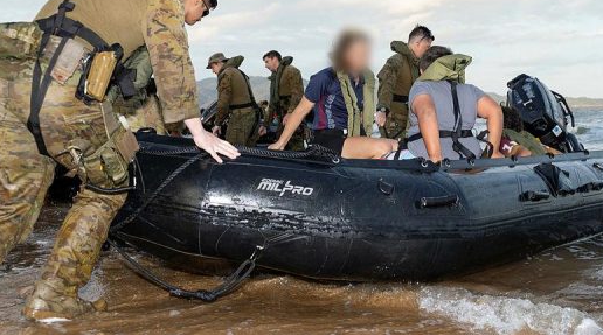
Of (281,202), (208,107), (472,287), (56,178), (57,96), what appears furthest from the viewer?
(208,107)

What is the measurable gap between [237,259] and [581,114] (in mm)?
62875

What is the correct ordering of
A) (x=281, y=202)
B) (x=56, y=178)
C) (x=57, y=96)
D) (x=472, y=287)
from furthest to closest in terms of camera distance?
(x=56, y=178) > (x=472, y=287) > (x=281, y=202) > (x=57, y=96)

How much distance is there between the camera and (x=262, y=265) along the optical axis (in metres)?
3.60

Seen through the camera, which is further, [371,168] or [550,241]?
[550,241]

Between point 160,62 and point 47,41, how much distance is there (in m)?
0.49

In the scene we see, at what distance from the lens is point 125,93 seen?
314 cm

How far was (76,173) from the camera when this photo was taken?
308 centimetres

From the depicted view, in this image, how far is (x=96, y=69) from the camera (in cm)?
290

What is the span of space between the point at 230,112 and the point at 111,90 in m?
6.68

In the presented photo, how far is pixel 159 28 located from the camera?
298 centimetres

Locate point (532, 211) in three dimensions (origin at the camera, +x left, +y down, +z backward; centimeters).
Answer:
(-159, 31, -451)

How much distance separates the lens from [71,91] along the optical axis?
9.57 feet

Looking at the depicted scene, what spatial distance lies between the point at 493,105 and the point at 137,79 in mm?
2661

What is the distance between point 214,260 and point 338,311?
741 mm

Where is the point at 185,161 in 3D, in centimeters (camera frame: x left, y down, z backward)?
(63, -3, -358)

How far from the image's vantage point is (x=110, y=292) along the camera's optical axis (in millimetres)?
3816

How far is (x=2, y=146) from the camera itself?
2938 mm

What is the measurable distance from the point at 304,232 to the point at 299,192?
22 centimetres

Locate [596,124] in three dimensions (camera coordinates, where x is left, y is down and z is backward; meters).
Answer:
(-16.26, -2.38, -35.79)

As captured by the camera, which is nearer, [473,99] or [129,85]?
[129,85]

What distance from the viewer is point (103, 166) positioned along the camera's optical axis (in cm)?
306

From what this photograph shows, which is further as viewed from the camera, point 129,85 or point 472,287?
point 472,287
